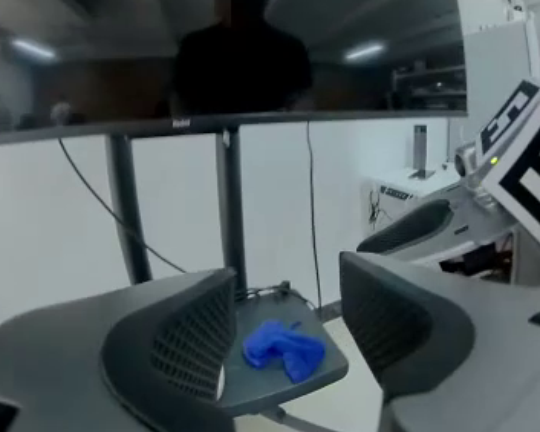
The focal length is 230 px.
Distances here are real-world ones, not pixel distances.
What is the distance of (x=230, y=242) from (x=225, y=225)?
0.127ft

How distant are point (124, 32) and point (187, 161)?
0.604 meters

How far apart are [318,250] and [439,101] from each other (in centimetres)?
81.5

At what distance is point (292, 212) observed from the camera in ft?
3.176

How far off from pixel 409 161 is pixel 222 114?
3.842 feet

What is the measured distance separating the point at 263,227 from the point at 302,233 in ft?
0.580

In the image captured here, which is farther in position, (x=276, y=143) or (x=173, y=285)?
(x=276, y=143)

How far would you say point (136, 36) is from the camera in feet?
0.650

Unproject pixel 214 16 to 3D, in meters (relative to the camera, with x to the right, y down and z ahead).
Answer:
(-0.075, -0.243, 0.212)

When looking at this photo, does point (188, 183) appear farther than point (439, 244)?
Yes

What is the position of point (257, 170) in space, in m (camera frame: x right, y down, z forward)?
(-0.048, -0.170, 0.869)

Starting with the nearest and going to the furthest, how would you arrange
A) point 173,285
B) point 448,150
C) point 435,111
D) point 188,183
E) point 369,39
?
point 173,285 < point 369,39 < point 435,111 < point 188,183 < point 448,150

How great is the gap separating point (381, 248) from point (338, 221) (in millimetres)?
897

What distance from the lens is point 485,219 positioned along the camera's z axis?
4.16 inches

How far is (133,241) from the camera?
1.390 ft

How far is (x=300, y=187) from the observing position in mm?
942

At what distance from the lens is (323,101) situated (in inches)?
11.52

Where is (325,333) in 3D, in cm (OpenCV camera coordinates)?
(10.2, 23.3, 44.6)

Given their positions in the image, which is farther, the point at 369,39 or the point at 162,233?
the point at 162,233

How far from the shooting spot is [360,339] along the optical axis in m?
0.093

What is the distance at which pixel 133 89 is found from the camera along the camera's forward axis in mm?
223

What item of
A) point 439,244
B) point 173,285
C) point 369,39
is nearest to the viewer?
point 173,285

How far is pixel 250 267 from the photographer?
3.266 feet
